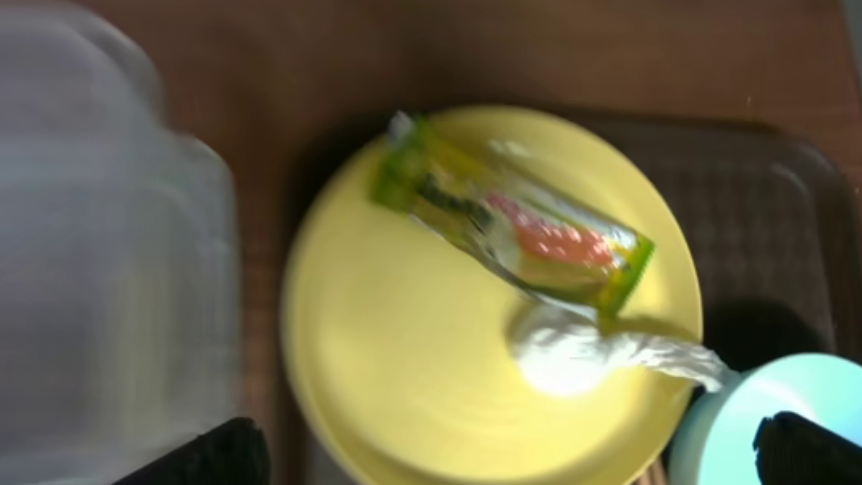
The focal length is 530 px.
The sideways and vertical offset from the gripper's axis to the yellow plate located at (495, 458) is 0.5 cm left and 11.5 cm down.
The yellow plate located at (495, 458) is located 15.5 cm from the end effector's fingertips.
